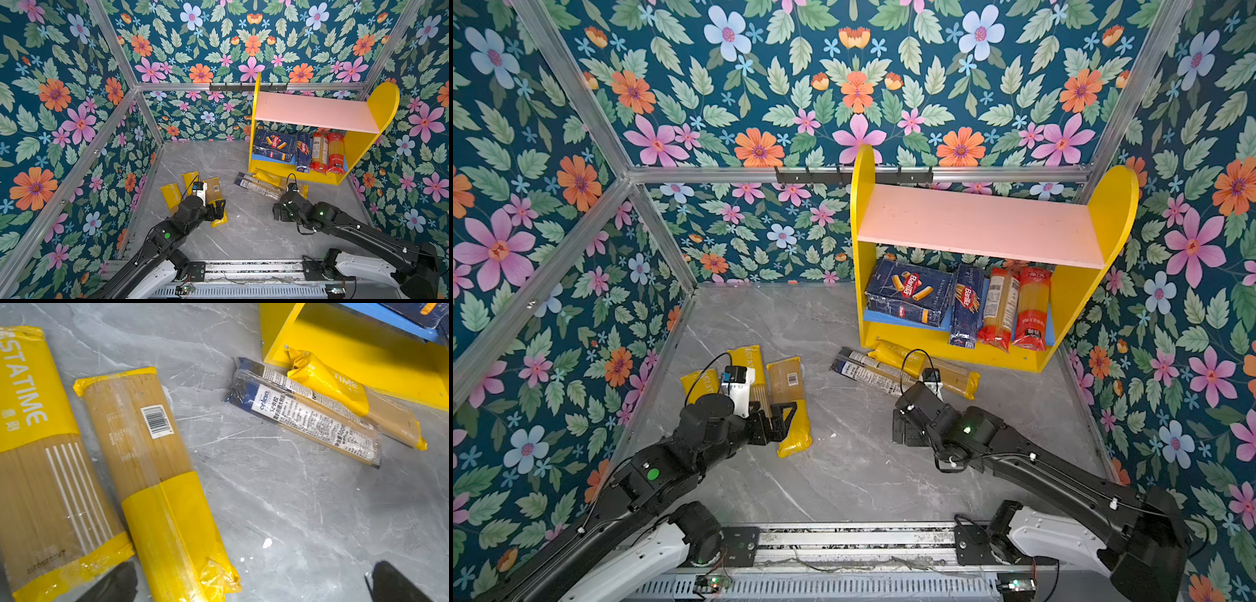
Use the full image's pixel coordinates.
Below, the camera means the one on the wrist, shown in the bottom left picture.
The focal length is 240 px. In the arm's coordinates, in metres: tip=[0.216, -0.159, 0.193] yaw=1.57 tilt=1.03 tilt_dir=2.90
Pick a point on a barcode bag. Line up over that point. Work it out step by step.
Barcode bag: pixel (164, 496)
Going straight down, the gripper lands at: (190, 583)
Offset right in the picture ~ -0.035 m
Offset up in the picture ~ 0.070 m
Picture right, in the arm's axes = (cos(yaw), sin(yaw)) = (cos(1.57), sin(1.57)) = (0.001, 1.000)
Picture up, in the arm's axes = (-sin(yaw), cos(yaw)) = (-1.000, 0.001)
Move = offset right * picture right + offset up * picture up = -0.035 * (0.001, 1.000) + 0.070 * (-1.000, 0.001) = (-0.070, -0.035) m
Target = tip + move = (0.216, -0.159) + (-0.070, -0.035) = (0.146, -0.194) m
Distance to move = sqrt((-0.070)**2 + (-0.035)**2) = 0.078 m
Lined up already (within 0.02 m)? 0.078 >= 0.02, so no
